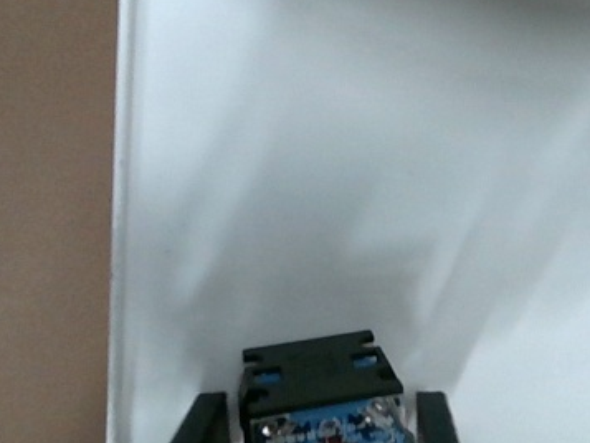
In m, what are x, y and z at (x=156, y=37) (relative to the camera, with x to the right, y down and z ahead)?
(-0.028, -0.037, 0.131)

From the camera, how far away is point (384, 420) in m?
0.139

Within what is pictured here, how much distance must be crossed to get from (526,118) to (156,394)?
11.8 centimetres

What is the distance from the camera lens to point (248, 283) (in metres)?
0.163

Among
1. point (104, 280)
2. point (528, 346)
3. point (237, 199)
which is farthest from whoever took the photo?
point (104, 280)

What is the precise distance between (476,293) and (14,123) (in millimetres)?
204

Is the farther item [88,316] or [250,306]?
[88,316]

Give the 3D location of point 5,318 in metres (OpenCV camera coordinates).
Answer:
(-0.130, 0.043, 0.306)

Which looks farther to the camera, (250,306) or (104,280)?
(104,280)

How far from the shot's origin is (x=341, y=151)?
157mm

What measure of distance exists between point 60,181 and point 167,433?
15.6cm

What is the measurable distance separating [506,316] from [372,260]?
47 millimetres

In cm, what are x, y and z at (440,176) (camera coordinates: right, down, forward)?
(3.8, -1.2, 16.5)

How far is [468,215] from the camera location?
17.0 cm

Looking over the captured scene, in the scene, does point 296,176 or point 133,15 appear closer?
point 133,15

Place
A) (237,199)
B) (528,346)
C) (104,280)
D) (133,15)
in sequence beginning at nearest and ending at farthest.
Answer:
1. (133,15)
2. (237,199)
3. (528,346)
4. (104,280)

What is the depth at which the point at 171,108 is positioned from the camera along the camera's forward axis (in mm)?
139

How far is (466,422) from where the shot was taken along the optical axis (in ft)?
0.626

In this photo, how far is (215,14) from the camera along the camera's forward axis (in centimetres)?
13.4

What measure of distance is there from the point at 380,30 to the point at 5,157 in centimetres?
19.5

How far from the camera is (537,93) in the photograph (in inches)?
6.32

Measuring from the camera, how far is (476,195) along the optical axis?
6.64 inches

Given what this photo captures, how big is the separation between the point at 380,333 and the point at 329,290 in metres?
0.021
